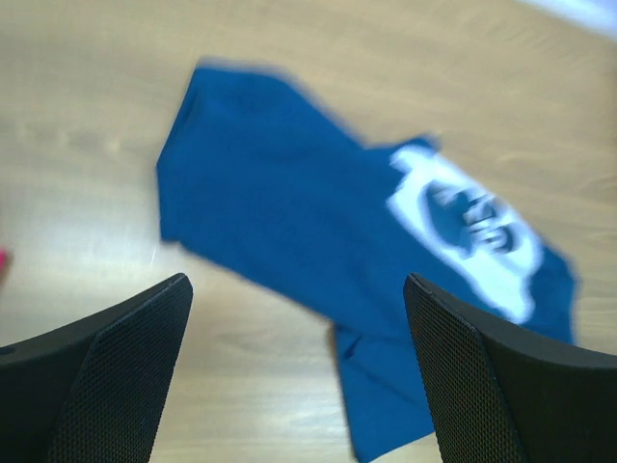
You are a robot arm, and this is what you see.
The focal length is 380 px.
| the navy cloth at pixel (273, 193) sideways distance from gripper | left by 1 inch |
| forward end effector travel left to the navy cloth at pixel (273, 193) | 6 inches |
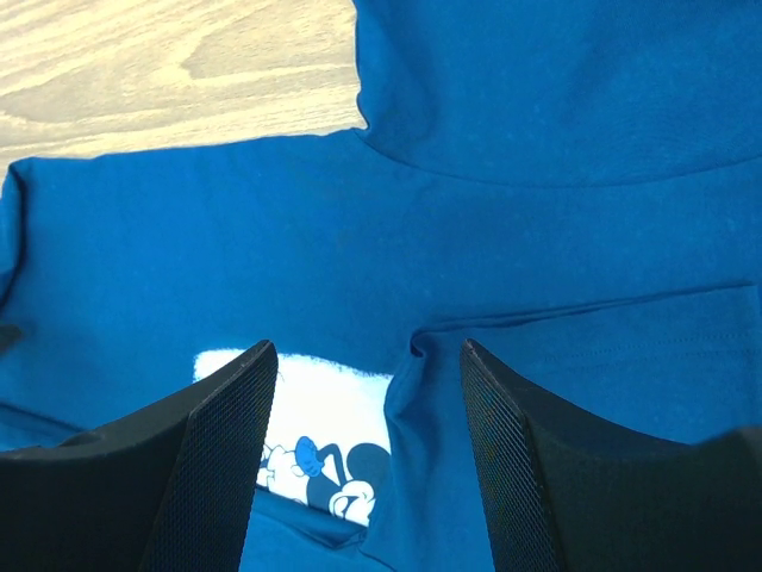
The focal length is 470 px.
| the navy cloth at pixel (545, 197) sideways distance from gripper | right by 3 inches |
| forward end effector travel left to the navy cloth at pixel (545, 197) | 3 inches |
